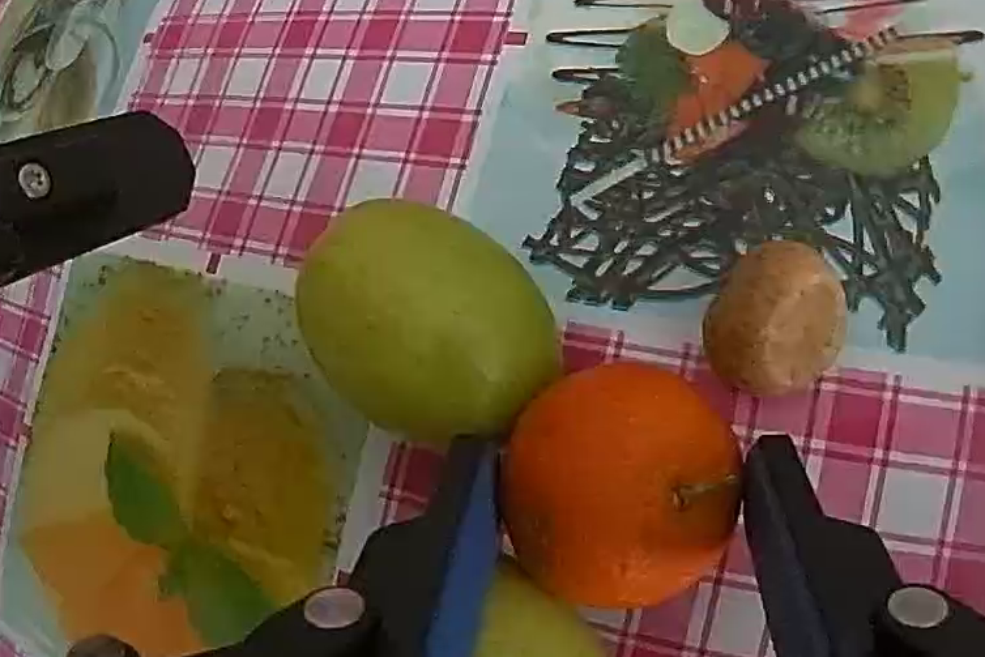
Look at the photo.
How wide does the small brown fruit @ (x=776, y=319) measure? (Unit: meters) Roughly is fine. I'd estimate 0.02 m.
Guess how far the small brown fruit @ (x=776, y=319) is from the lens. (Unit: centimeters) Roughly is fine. Roughly 12 cm.
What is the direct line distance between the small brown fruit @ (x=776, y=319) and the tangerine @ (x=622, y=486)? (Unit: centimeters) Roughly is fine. Best guess: 4 cm.
